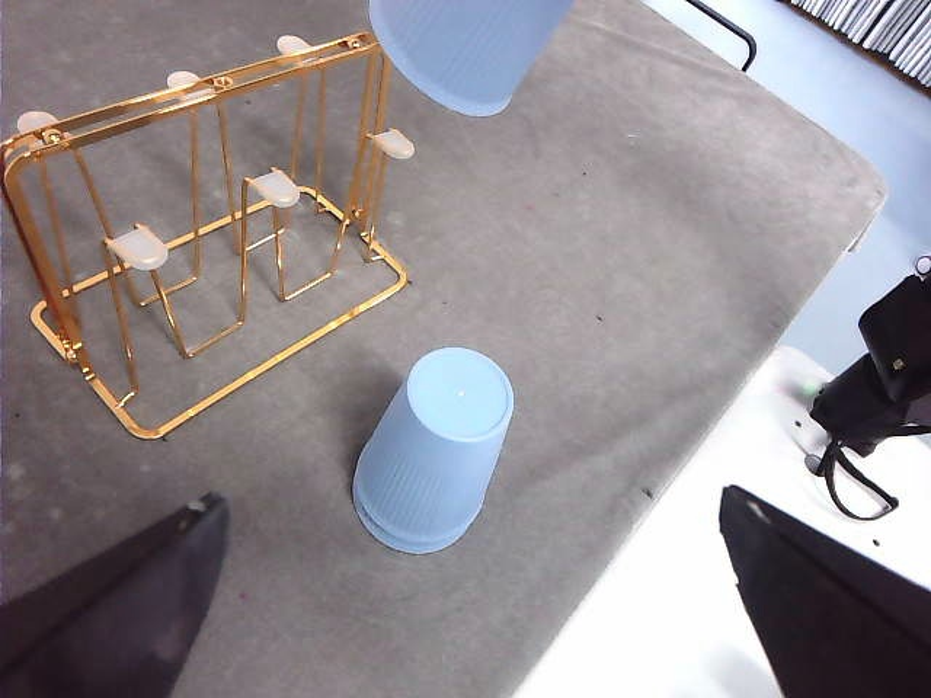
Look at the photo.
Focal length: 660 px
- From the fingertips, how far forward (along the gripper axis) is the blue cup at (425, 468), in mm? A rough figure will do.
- 196 mm
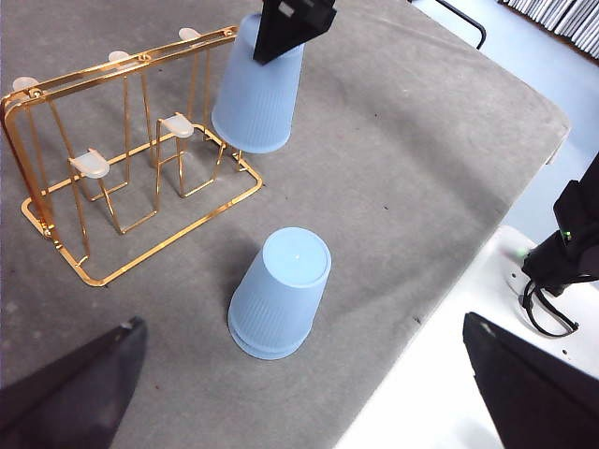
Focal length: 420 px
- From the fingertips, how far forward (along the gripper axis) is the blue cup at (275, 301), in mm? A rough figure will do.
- 193 mm
